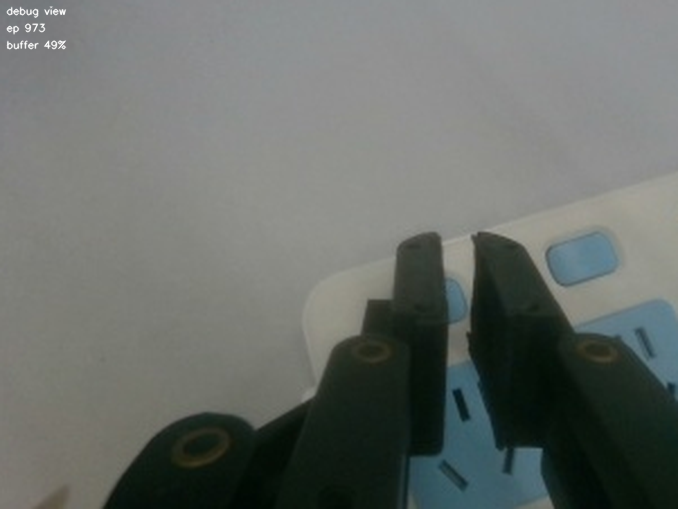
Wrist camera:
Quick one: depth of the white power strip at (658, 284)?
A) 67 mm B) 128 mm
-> B
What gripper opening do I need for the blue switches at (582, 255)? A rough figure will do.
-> 12 mm
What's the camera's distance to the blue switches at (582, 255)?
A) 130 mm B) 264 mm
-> A
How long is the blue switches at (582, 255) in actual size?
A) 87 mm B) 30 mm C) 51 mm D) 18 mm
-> D
